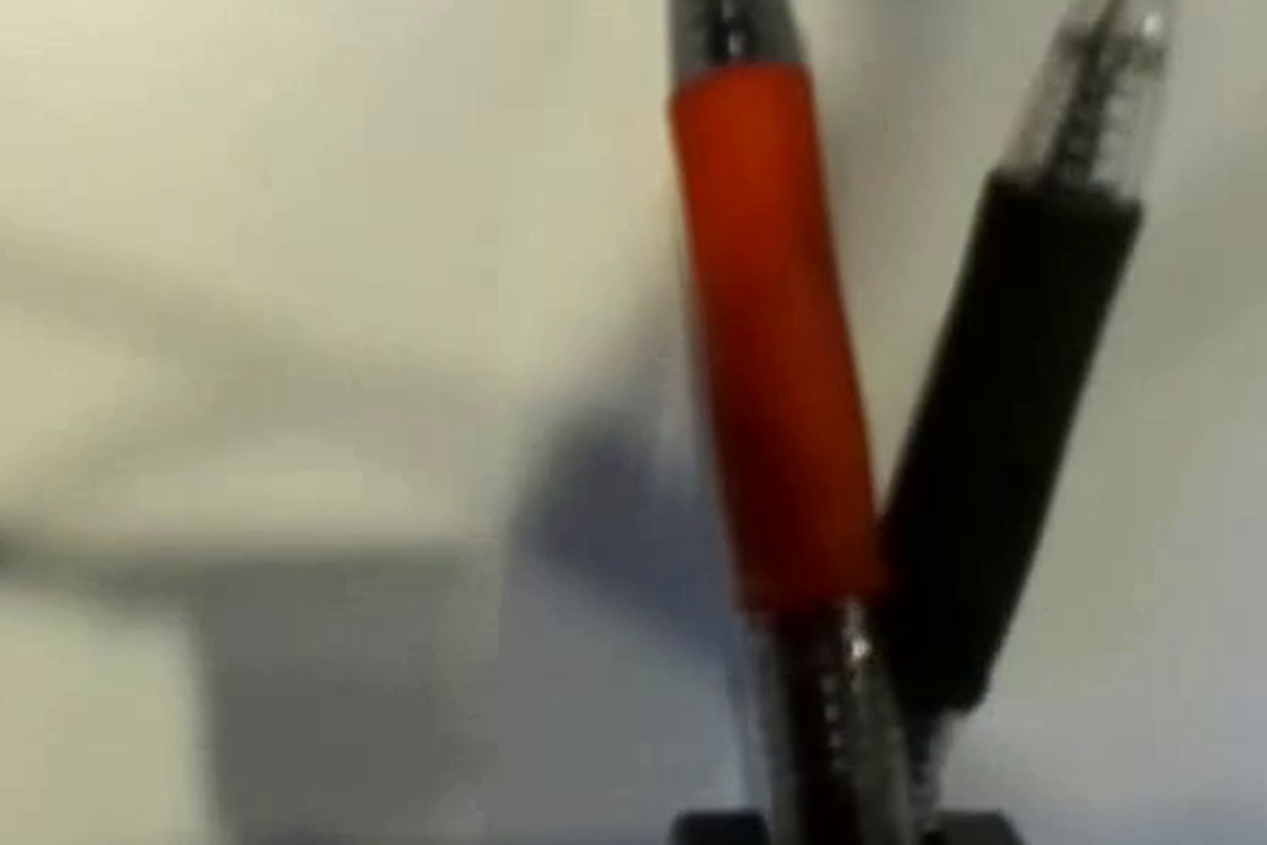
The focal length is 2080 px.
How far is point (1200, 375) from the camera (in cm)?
17.7
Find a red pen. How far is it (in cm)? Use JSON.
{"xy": [783, 336], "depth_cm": 14.1}
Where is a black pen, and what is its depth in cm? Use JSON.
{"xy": [1016, 409], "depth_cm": 14.8}
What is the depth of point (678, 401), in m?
0.17
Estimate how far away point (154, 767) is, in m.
0.19
